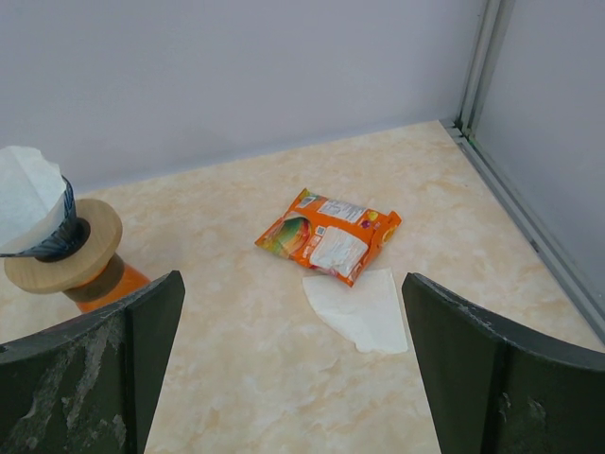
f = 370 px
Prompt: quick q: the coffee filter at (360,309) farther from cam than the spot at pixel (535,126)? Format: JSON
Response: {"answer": false}

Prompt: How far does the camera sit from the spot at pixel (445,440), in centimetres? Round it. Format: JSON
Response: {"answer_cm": 11}

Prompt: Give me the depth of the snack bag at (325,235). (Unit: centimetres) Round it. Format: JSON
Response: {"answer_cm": 49}

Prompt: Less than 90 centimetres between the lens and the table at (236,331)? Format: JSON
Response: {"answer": true}

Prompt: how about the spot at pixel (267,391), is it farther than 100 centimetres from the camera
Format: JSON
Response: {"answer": false}

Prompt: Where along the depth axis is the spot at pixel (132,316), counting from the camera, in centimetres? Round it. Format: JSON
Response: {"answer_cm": 10}

